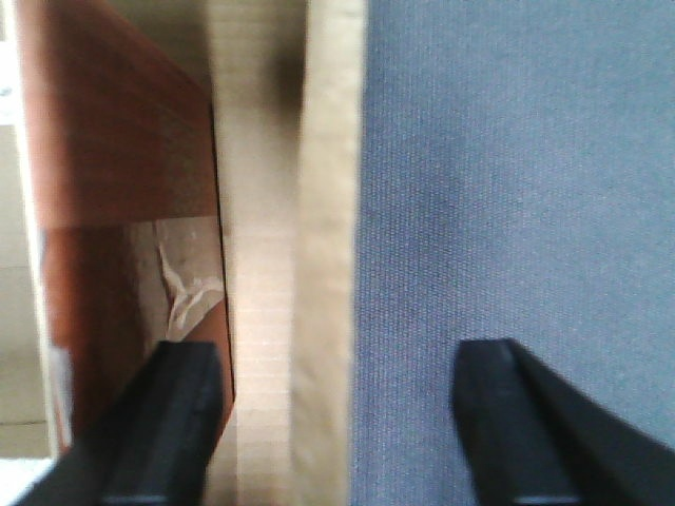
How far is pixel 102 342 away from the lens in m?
0.100

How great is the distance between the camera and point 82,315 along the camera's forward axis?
9.3 centimetres

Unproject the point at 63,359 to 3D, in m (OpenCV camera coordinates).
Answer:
(-0.046, 0.021, 0.089)

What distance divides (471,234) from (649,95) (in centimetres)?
10.8

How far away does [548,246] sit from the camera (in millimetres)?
260

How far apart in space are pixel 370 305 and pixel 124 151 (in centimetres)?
16.8

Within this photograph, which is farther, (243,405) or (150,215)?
(243,405)

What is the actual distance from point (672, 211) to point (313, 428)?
0.258m

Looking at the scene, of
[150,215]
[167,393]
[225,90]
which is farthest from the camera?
[225,90]

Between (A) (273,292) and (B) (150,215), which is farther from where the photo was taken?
(A) (273,292)

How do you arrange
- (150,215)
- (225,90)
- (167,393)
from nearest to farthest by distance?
(167,393), (150,215), (225,90)

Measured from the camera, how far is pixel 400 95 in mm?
253

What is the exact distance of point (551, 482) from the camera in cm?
7.1

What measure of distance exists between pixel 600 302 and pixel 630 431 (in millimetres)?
206

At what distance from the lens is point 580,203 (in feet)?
0.849

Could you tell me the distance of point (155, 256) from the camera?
0.431 ft

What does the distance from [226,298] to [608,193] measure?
0.192 meters

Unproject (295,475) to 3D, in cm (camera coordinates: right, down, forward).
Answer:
(-0.5, 3.1, 6.9)

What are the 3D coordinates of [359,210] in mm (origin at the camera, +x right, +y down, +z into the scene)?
(11, -13, 255)

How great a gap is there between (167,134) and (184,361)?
7.3 cm

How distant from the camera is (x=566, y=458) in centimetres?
7.5

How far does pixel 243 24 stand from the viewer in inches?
9.56

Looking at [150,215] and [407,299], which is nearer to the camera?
[150,215]
